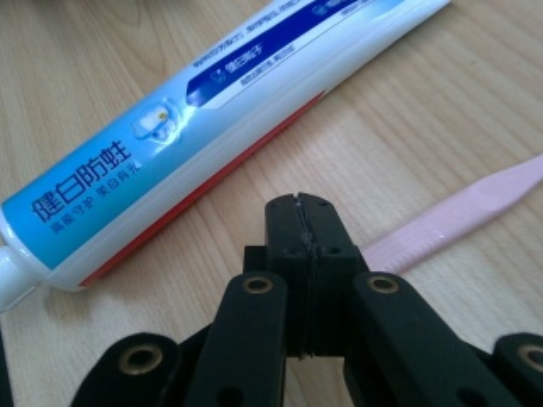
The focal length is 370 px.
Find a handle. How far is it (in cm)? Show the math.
Location: (491, 199)
Endpoints: (492, 175), (510, 206)
Size in the image = sqrt((510 - 492)**2 + (206 - 175)**2) = 36 px
True size ~ 1.2 cm
Depth = focal length * true size / size in the image = 370 * 1.2 / 36 = 12.3 cm
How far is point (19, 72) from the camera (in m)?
0.19
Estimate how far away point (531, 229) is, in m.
0.11
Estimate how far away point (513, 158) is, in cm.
12.4
